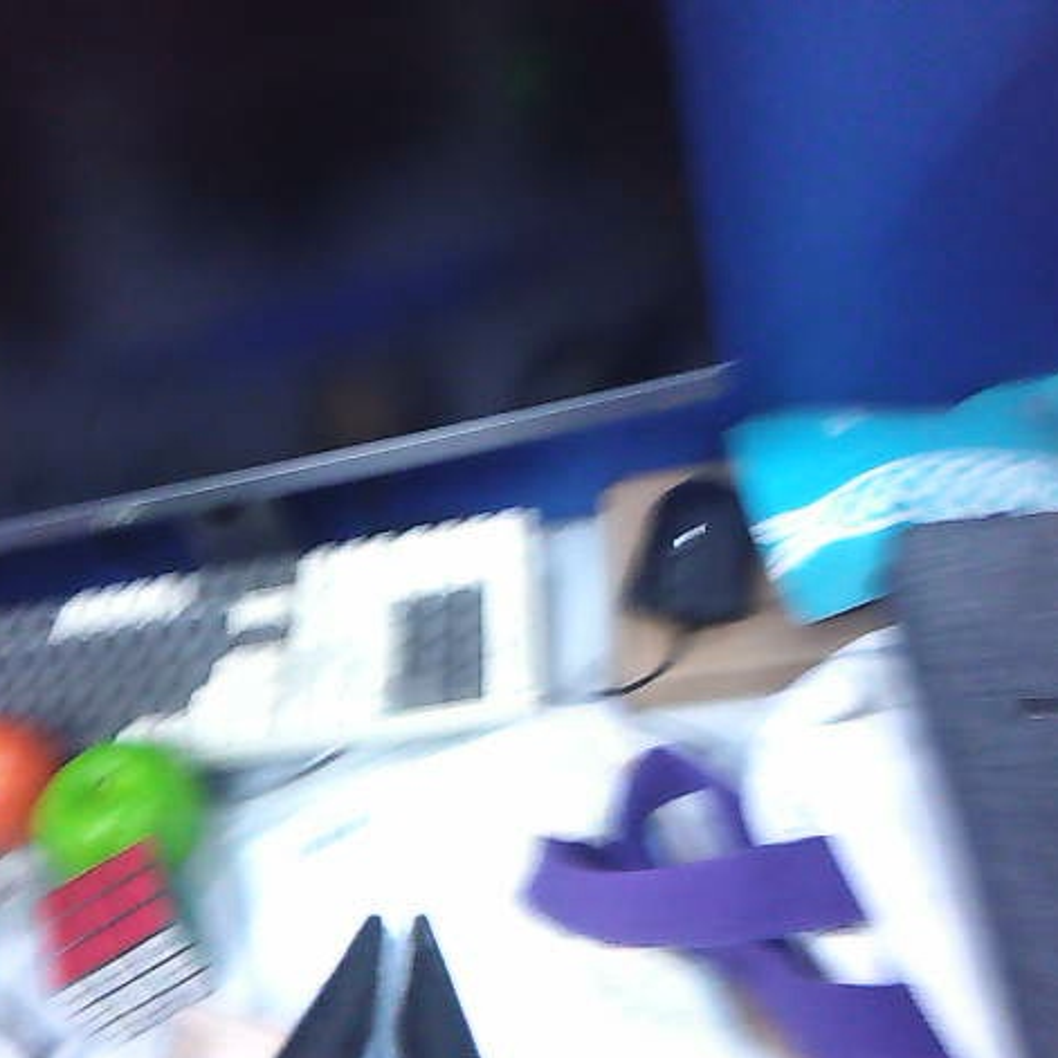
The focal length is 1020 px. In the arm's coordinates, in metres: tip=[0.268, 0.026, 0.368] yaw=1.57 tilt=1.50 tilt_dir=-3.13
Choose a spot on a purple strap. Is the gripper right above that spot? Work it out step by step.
Purple strap: at (731, 908)
Going straight down, the gripper lands: below the picture
Error right in the picture ≈ 0.023 m
Error up in the picture ≈ 0.172 m
Picture right, in the arm's axes = (cos(yaw), sin(yaw)) = (cos(1.57), sin(1.57)) = (0.001, 1.000)
Picture up, in the arm's axes = (-sin(yaw), cos(yaw)) = (-1.000, 0.001)
Move = error right × picture right + error up × picture up = 0.023 × (0.001, 1.000) + 0.172 × (-1.000, 0.001) = (-0.172, 0.023) m
Target = tip + move = (0.268, 0.026) + (-0.172, 0.023) = (0.096, 0.049) m
Length of the move = √((-0.172)² + 0.023²) = 0.174 m
Lined up (within 0.02 m)? 0.174 ≥ 0.02, so no
